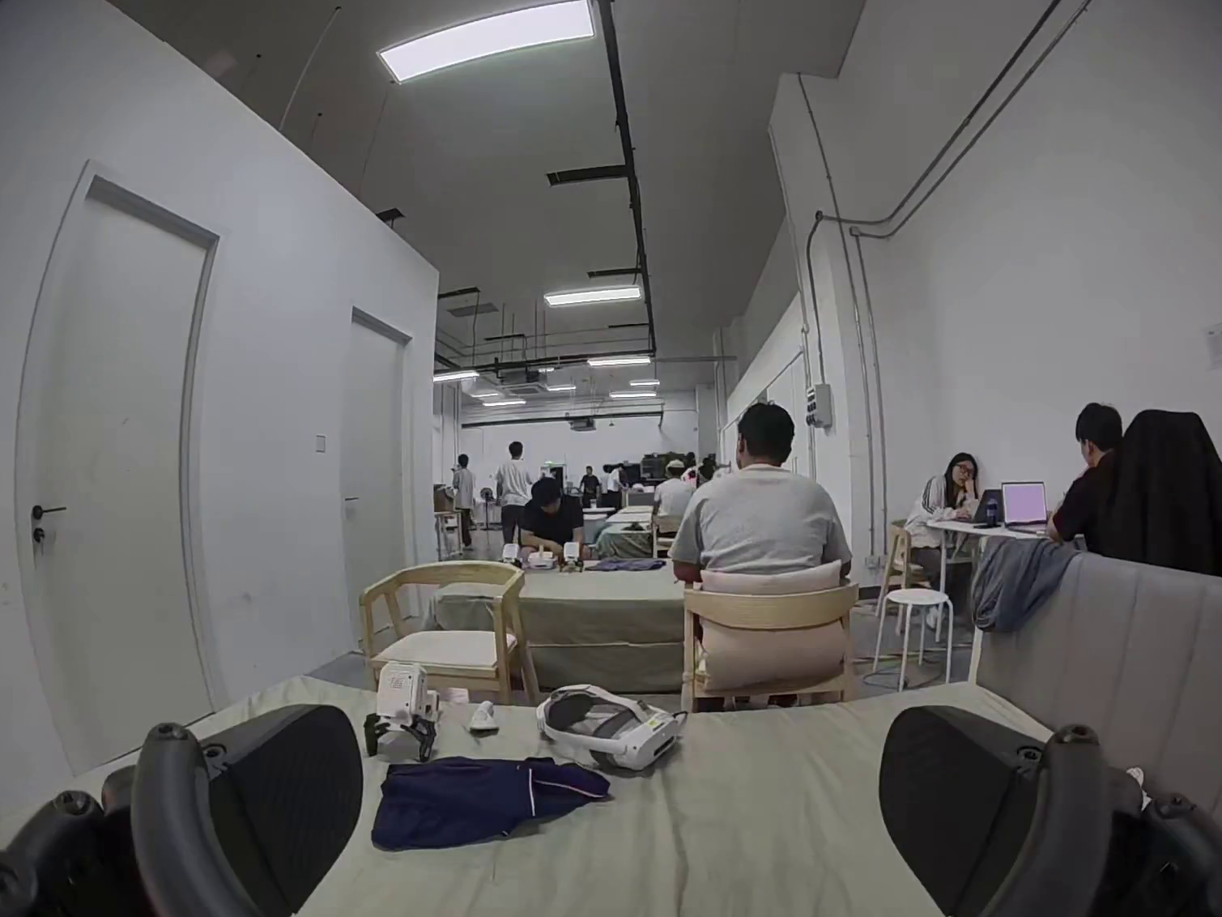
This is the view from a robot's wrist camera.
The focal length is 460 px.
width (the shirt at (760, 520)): 0.5 m
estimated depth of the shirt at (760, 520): 1.3 m
